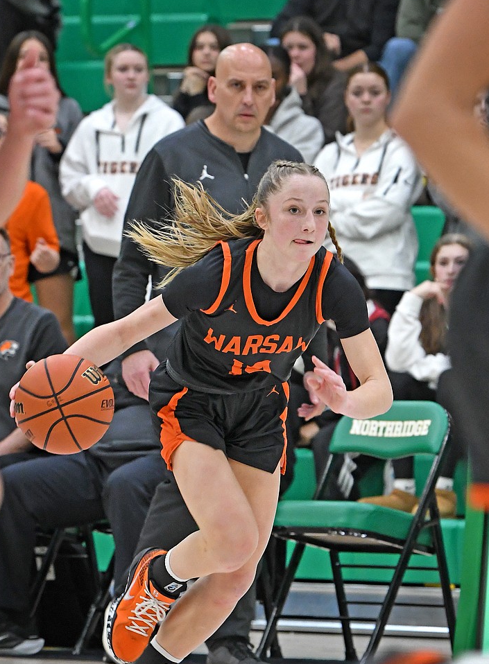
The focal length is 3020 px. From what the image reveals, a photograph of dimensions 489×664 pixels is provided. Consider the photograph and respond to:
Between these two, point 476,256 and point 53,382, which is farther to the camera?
point 53,382

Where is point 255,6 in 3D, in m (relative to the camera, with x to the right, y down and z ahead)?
(0.10, -2.81, 26.03)

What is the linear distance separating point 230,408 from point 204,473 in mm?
427

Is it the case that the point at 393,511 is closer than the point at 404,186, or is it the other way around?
the point at 393,511

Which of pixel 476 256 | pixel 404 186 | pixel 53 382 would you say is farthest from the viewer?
pixel 404 186

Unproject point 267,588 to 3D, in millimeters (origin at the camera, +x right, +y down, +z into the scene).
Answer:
(124, 1388, 16333)

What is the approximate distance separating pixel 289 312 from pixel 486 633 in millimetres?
3184

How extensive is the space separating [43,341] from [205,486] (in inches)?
249

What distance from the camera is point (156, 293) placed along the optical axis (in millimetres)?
14737

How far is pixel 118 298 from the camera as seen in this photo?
14039 millimetres

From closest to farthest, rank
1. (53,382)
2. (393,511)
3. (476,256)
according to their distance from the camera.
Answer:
(476,256) < (53,382) < (393,511)

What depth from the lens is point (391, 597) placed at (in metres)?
14.7

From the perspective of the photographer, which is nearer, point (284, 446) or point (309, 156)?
point (284, 446)

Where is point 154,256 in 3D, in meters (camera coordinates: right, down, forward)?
(-0.35, -0.30, 11.86)

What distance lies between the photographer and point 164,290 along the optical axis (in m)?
10.6

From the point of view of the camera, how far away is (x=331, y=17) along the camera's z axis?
2222cm

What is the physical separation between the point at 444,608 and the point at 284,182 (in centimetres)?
498

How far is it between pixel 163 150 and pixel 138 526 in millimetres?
2207

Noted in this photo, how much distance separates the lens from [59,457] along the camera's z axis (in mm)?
16299

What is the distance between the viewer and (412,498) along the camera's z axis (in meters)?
15.8

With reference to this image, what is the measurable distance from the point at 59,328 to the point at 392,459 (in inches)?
78.3

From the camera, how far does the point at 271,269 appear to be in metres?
10.6

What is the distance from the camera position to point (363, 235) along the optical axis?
18.0 metres
